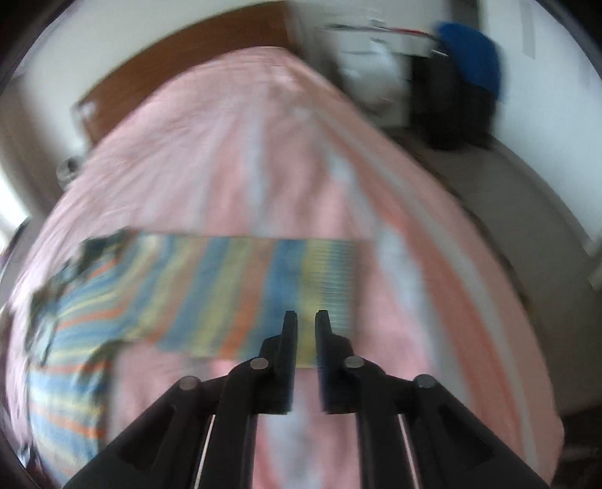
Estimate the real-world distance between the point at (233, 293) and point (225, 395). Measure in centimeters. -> The direct distance between the point at (233, 293) and point (225, 395) works out to 14.0 centimeters.
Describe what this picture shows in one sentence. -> A black two-fingered gripper is held over a bed with a pink striped cover, on which lies a striped piece of cloth in blue, yellow and orange.
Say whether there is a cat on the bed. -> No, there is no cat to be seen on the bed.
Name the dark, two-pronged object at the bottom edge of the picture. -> It is a black gripper with two fingers.
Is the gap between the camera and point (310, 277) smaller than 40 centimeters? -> Yes.
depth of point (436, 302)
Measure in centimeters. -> Seen from the camera, point (436, 302) lies at a depth of 15.3 centimeters.
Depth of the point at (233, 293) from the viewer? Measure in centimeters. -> From the viewpoint of this photo, the point at (233, 293) is 19.3 centimeters away.
